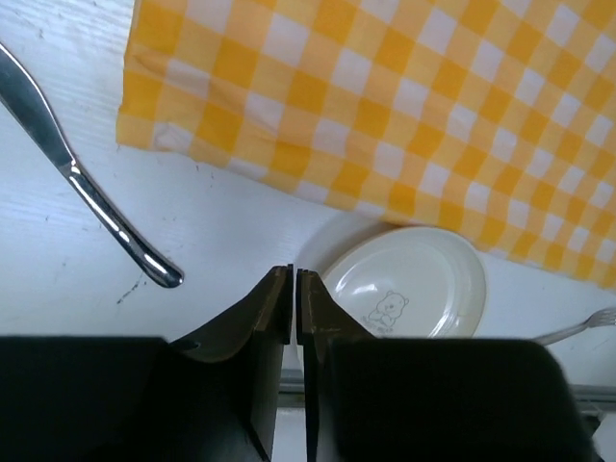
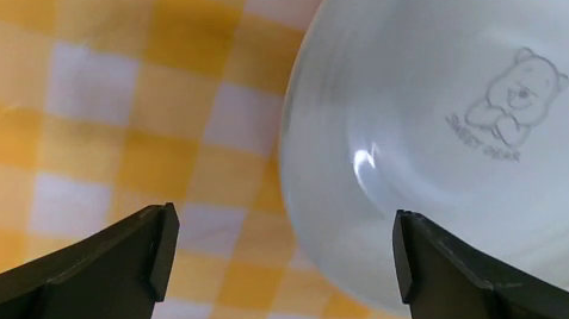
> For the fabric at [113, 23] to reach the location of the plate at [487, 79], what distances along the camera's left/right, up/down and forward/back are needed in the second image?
right by 13 centimeters, down by 1 centimeter and forward by 4 centimeters
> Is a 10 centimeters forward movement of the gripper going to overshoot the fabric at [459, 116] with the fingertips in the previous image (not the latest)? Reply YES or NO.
NO
